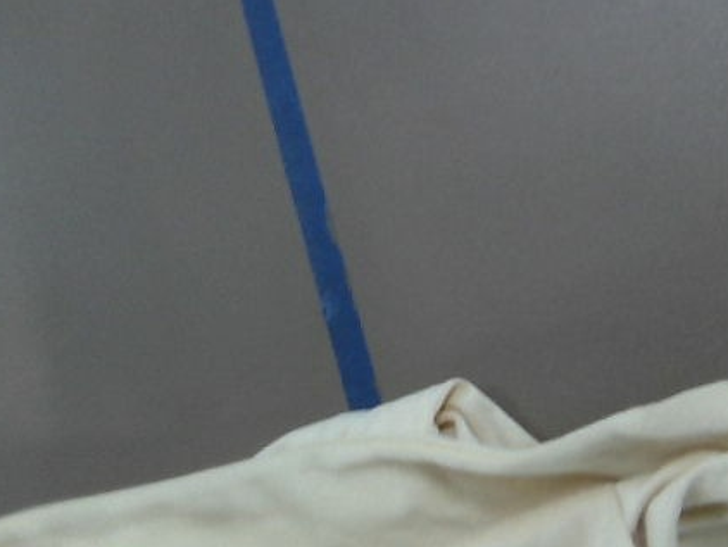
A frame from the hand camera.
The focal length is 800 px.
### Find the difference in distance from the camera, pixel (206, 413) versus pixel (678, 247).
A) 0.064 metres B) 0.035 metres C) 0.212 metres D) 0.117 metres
B

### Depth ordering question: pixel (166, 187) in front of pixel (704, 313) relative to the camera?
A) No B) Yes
A

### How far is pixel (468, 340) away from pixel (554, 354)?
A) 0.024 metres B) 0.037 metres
A

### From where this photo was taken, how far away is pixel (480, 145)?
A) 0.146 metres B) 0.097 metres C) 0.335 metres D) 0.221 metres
D

